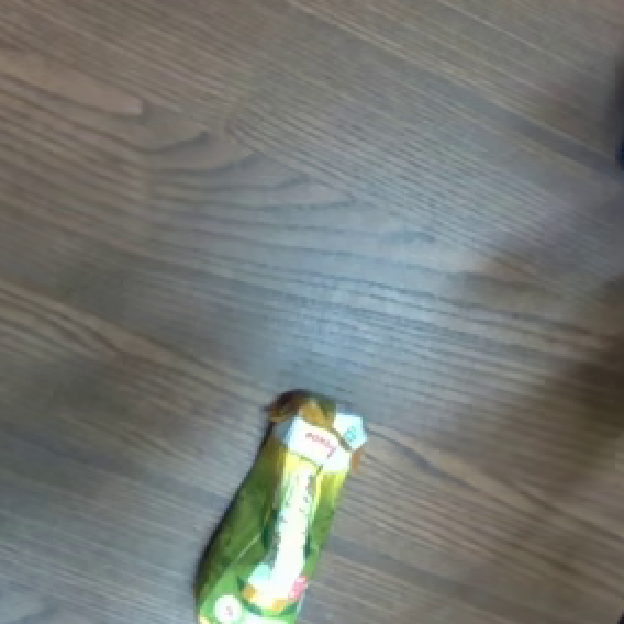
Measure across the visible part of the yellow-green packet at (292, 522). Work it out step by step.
Actual size ≈ 5.6 cm
Edge pixels: (234, 500), (326, 536)
Size in the image = √((326 − 234)² + (536 − 500)²) = 99 px
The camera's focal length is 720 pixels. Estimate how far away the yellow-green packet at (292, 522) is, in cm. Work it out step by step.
Depth = focal length × actual size ÷ size in the image = 720 × 5.6 ÷ 99 = 40.7 cm
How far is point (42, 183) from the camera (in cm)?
39.4
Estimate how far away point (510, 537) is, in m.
0.452
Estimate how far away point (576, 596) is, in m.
0.462
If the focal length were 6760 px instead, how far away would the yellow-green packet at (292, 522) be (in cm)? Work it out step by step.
Depth = focal length × actual size ÷ size in the image = 6760 × 5.6 ÷ 99 = 382.4 cm
